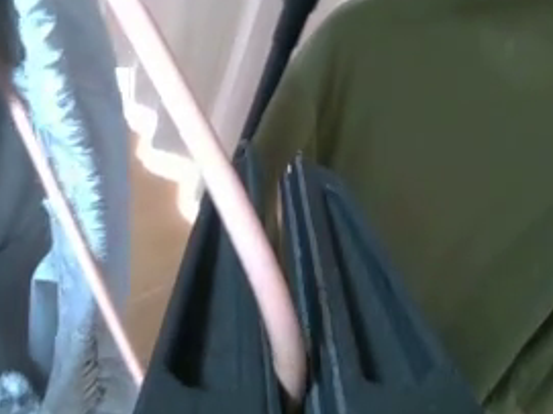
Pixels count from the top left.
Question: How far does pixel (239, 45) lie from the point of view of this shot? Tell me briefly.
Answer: The depth of pixel (239, 45) is 109.4cm.

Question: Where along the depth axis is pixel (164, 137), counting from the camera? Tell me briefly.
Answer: Measured from the camera, pixel (164, 137) is 140.3cm away.

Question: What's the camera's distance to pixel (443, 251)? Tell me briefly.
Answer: The depth of pixel (443, 251) is 57.4cm.

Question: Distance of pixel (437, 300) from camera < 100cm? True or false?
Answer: true

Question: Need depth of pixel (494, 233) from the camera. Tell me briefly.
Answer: The scene depth at pixel (494, 233) is 55.7cm.

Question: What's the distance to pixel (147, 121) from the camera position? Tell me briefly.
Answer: The depth of pixel (147, 121) is 140.4cm.

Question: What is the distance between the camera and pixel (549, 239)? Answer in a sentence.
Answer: Relative to the camera, pixel (549, 239) sits at a depth of 55.1cm.

